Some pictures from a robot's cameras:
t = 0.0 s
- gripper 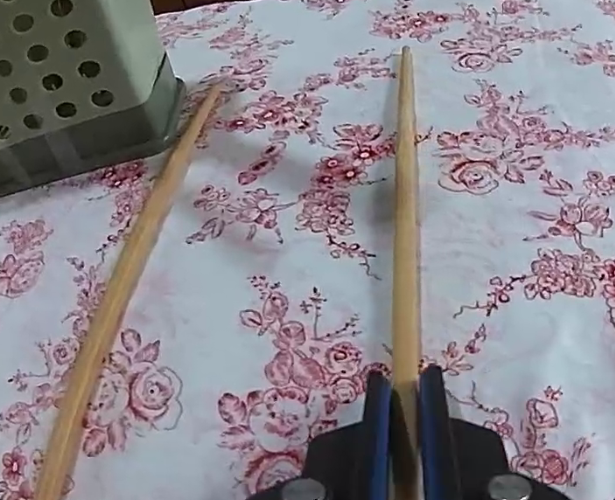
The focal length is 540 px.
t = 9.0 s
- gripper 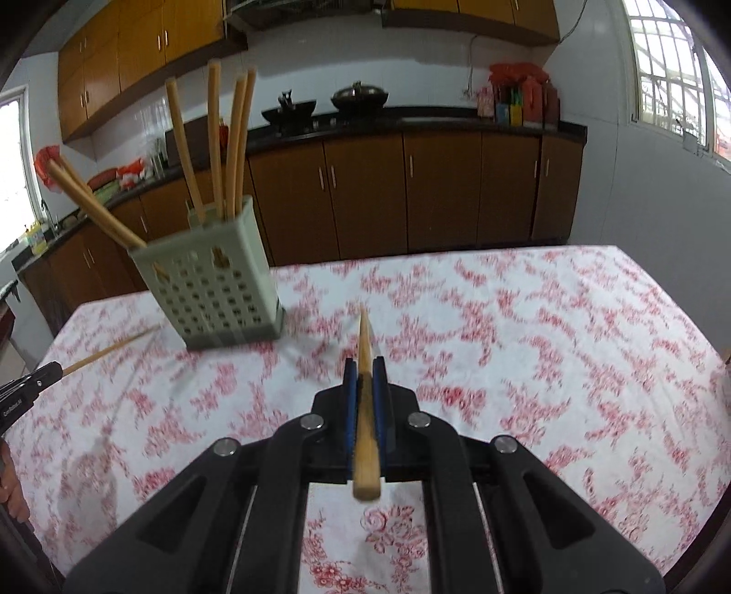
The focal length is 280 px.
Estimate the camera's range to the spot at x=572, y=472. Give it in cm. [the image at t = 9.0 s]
Approximately 13.6 cm.

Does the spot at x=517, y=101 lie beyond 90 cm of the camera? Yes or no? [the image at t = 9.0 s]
Yes.

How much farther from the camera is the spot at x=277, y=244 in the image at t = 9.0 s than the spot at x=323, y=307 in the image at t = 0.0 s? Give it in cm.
128.7 cm.

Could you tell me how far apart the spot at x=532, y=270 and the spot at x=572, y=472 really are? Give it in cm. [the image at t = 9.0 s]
Approximately 28.6 cm.

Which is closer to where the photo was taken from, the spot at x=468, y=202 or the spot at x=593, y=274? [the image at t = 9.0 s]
The spot at x=593, y=274.

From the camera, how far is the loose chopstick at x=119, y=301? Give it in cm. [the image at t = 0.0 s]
Approximately 16.1 cm.

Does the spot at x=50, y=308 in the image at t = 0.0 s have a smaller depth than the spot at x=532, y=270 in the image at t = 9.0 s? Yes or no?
Yes.

